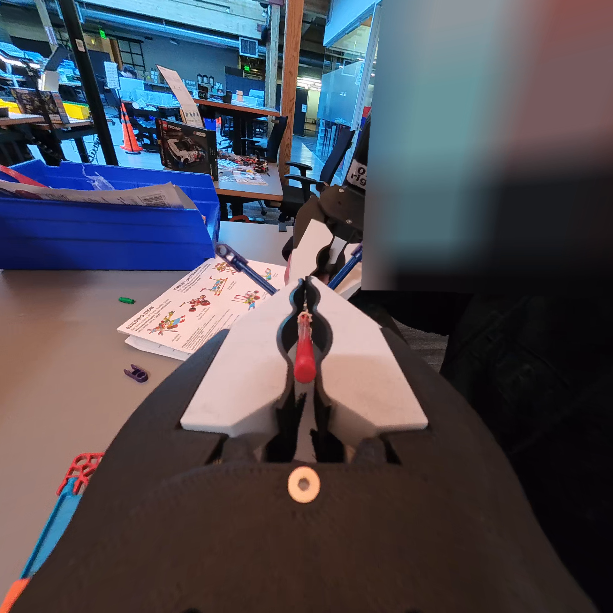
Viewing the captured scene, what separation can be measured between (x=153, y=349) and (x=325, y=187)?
0.249 metres

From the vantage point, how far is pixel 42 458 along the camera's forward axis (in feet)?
0.623

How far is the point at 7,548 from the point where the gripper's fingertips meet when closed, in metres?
0.238

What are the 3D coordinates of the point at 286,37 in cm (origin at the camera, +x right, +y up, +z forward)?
(-22.2, 303.5, 290.6)

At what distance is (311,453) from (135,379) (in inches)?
7.09

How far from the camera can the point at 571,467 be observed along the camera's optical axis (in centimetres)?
17.2

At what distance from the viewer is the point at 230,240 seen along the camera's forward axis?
20.42 inches

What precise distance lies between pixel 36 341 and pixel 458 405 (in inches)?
15.02

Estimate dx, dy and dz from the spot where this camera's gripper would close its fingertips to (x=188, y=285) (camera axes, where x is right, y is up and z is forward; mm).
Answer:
(-160, 13, 198)

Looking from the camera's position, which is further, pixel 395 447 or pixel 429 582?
pixel 395 447

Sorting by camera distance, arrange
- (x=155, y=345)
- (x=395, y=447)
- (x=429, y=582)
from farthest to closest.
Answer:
(x=155, y=345) → (x=395, y=447) → (x=429, y=582)

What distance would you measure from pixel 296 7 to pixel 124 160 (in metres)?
3.279

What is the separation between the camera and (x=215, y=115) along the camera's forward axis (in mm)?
2339

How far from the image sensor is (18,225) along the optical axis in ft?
1.041

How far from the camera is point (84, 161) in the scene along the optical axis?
293.8cm

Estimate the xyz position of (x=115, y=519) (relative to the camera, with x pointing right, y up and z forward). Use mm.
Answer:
(-36, -40, 48)

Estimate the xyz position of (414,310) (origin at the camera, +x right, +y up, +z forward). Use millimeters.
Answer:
(157, -5, 375)

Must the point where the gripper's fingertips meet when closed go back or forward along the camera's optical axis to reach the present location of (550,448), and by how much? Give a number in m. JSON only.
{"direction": "forward", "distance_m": 0.034}

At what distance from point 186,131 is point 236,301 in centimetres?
161.4

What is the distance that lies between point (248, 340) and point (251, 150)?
137.06 inches

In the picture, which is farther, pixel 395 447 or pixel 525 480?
pixel 525 480

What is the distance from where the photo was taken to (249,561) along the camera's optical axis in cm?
4.0

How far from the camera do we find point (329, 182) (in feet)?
6.582

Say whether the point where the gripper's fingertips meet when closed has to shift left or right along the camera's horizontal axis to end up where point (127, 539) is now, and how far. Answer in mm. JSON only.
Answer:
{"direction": "left", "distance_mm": 30}

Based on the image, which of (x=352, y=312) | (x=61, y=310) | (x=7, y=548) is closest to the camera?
(x=352, y=312)

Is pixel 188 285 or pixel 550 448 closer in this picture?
pixel 550 448

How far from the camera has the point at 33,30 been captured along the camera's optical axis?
466.0cm
